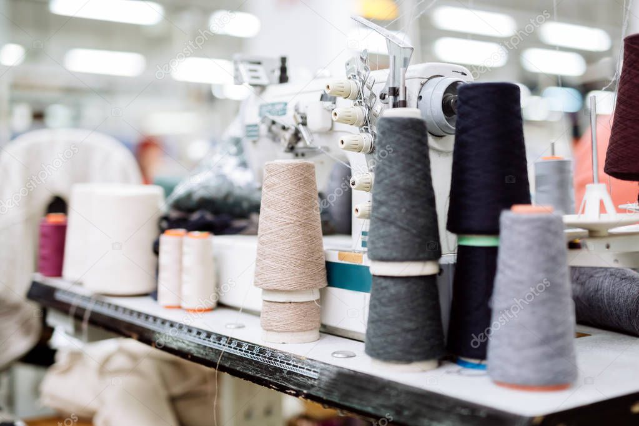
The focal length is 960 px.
Out of the white cylindrical spool at (114,237) and the beige thread cone at (290,229), which one is the farther away? -> white cylindrical spool
How far off is the sewing machine from whoever took this picture in m? Leave out the unit. -> 1.184
How much distance separates the camera from the small cream thread spool at (198,273) in m? Leave out the unit. -> 1.405
Roughly how far is the white cylindrical spool at (114,237) from the beige thread cone at (290,229) in the actual scene in m? Leave out the unit. -> 0.481
Tell me which of the magenta thread spool at (52,245) and the spot at pixel (486,228) is more distant from the lens. -> magenta thread spool at (52,245)
What's the z-distance of the spot at pixel (253,78) from the camera in m? Leave out the unit. -> 1.481
How far are the spot at pixel (486,228) and the sewing machine at (343,140) from each other in m? Leave out the unit. -> 0.234
